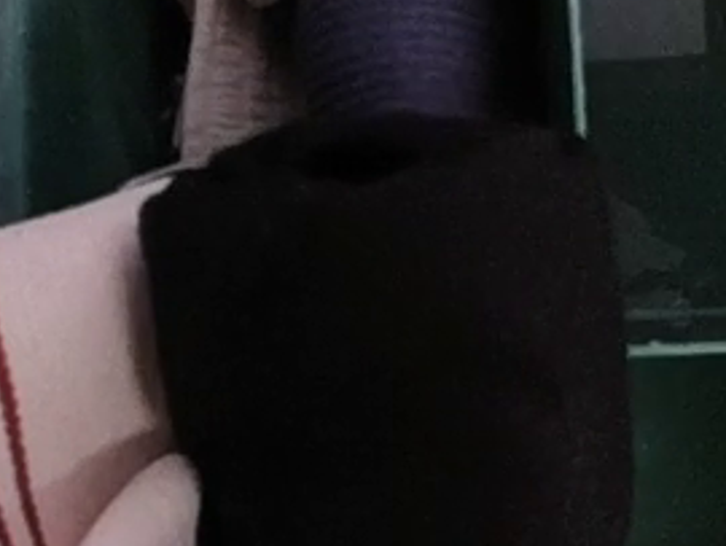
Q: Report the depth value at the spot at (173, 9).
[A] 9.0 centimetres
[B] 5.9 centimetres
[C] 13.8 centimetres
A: [C]
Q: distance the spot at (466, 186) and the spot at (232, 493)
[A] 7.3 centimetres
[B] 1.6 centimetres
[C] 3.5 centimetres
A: [C]
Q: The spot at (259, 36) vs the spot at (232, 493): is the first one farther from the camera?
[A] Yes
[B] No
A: [A]
